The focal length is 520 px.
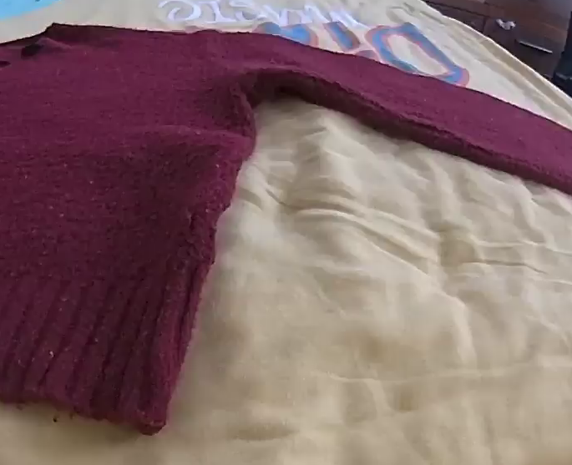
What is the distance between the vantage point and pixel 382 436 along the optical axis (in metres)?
0.203

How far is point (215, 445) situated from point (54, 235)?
0.466 feet

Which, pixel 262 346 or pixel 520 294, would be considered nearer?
pixel 262 346

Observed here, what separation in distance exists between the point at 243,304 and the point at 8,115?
0.253 metres

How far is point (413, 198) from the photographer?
332 millimetres

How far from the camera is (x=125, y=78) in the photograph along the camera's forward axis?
1.323 feet

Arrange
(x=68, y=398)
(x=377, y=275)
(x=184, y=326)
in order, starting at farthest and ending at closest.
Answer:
(x=377, y=275) → (x=184, y=326) → (x=68, y=398)

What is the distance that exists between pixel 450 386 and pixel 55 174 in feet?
0.824

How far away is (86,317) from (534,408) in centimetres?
22.0

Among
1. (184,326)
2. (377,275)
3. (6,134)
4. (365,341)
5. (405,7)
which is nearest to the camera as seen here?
(184,326)

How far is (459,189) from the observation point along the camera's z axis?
1.147ft

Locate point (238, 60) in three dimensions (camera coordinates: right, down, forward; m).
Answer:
(-0.035, -0.153, 0.439)

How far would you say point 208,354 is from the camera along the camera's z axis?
0.716 ft

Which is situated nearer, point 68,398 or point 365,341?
point 68,398

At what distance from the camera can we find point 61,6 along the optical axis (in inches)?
25.27

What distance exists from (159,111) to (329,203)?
0.144 metres

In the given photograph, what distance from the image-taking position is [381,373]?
0.226 metres

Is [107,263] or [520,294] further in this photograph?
[520,294]

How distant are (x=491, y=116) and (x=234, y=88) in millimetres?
233

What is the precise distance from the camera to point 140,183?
289 millimetres

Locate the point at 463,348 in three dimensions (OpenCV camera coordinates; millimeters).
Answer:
(91, 53, 246)

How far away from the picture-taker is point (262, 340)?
22.7 cm

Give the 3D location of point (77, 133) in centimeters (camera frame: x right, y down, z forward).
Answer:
(-13.7, -7.2, 32.9)
